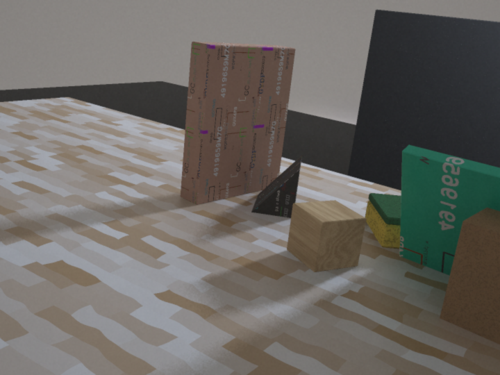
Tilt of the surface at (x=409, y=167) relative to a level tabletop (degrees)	70
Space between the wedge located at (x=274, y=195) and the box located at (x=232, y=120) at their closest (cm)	0.6
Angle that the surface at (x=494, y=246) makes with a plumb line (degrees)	0
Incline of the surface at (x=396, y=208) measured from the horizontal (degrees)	0
